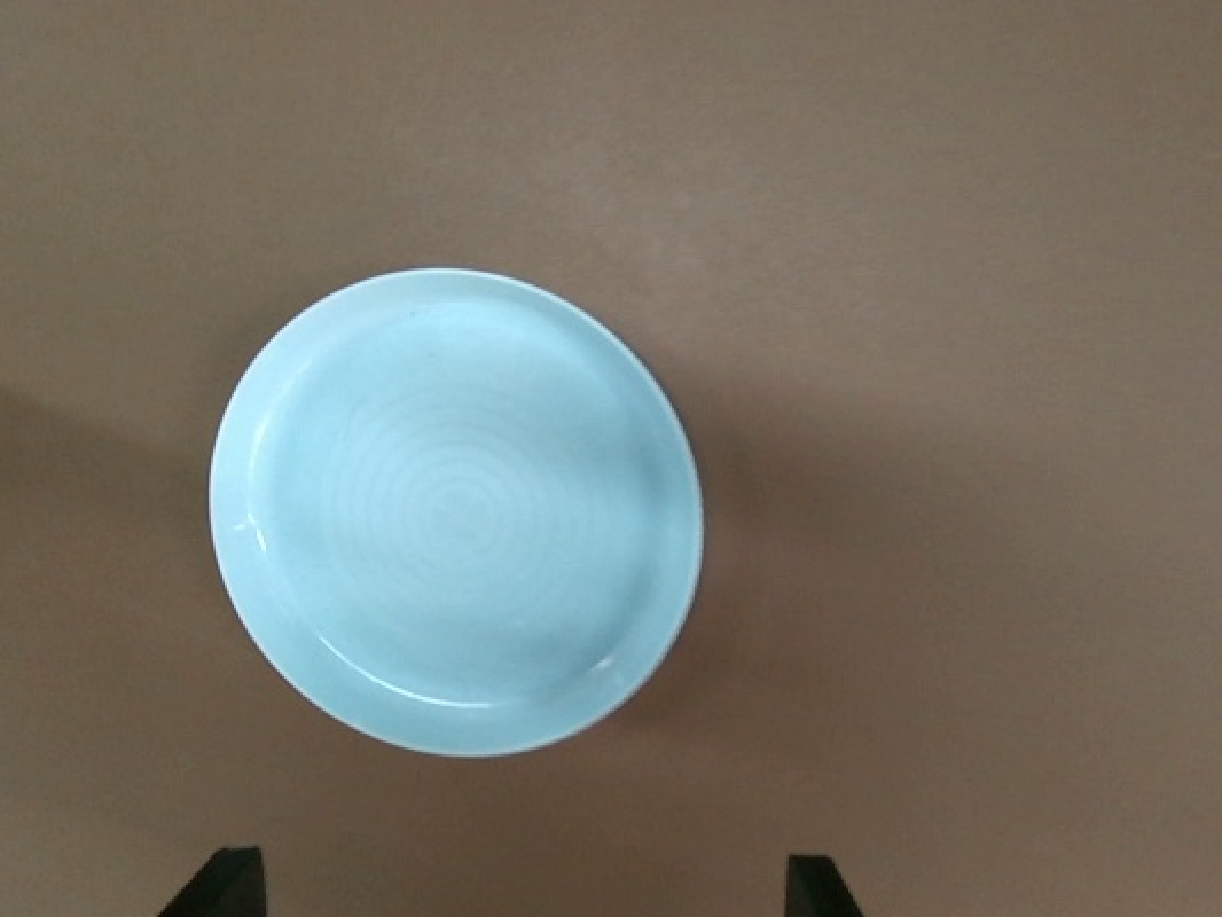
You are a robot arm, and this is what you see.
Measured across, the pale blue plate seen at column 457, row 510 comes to 0.186 m.
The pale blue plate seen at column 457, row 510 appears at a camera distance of 0.341 m.
